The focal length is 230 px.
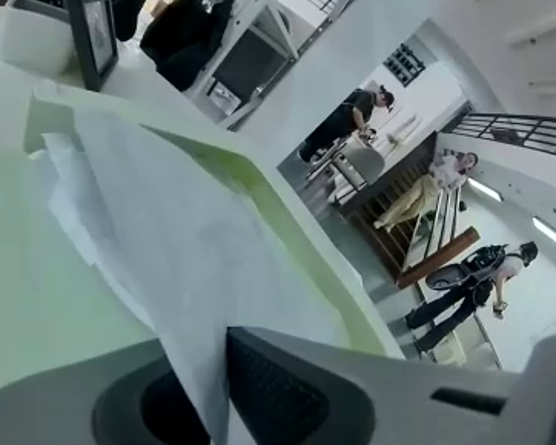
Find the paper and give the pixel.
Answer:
(169,240)

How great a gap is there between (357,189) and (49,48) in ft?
8.656

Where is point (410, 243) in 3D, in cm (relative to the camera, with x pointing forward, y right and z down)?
(354.0, 207.1, 32.2)

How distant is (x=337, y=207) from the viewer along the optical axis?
2954 mm

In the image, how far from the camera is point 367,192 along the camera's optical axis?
2.803 meters

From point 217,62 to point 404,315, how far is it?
338.7cm

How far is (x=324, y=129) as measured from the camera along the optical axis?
9.559 ft

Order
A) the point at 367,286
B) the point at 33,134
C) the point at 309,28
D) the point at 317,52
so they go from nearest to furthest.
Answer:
the point at 33,134 < the point at 317,52 < the point at 367,286 < the point at 309,28

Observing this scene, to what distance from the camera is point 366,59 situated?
73.2cm

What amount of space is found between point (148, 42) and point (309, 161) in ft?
10.189

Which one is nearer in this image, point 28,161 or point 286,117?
point 28,161

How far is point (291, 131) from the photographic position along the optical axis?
0.896 metres

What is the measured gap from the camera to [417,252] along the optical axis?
3.284 metres

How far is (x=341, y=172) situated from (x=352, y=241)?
33.90 inches

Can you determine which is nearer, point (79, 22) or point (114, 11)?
point (79, 22)

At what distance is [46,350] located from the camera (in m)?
0.064

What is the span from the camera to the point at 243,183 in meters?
0.221

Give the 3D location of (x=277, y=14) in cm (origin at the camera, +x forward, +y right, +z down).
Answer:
(42.8, 2.4, -47.2)
